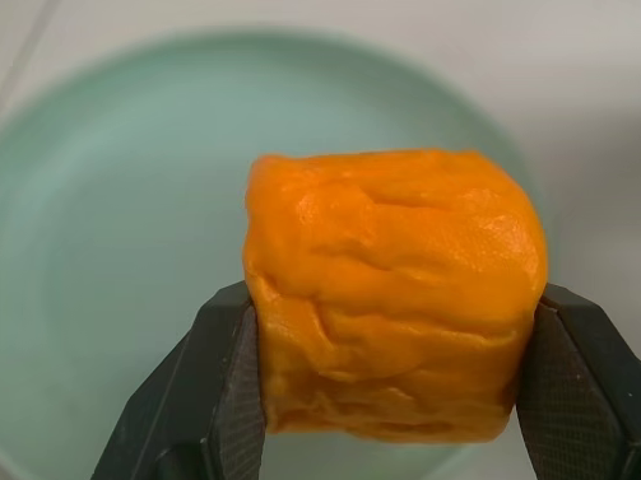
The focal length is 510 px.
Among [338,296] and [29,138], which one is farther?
[29,138]

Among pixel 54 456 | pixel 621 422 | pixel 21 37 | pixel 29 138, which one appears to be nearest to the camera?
pixel 621 422

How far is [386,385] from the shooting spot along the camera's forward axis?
0.081 meters

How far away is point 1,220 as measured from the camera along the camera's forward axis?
0.177 meters

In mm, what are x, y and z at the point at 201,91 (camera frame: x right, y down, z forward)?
(-51, -65, 222)

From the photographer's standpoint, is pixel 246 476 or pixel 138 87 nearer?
pixel 246 476

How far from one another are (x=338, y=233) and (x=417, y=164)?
21 millimetres

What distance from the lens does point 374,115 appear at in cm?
21.5

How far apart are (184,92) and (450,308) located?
18.0cm

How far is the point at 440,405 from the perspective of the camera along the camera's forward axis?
0.272ft

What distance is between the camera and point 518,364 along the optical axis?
3.22 inches

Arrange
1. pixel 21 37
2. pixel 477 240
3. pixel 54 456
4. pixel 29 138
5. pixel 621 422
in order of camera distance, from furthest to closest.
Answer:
pixel 21 37
pixel 29 138
pixel 54 456
pixel 477 240
pixel 621 422

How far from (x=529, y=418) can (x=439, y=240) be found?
3.3cm

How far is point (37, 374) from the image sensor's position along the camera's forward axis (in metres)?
0.146

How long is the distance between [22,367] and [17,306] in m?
0.023

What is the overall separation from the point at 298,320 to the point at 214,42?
0.575 feet

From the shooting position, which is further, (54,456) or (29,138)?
(29,138)

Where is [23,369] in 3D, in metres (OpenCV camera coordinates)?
(-0.085, 0.037, 0.147)

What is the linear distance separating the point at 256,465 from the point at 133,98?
0.596 feet

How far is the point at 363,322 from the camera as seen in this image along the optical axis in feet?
0.262

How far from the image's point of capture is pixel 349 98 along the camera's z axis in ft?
0.724

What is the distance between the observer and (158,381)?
7.0 centimetres

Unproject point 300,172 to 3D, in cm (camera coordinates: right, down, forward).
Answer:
(-0.3, -1.2, 8.9)
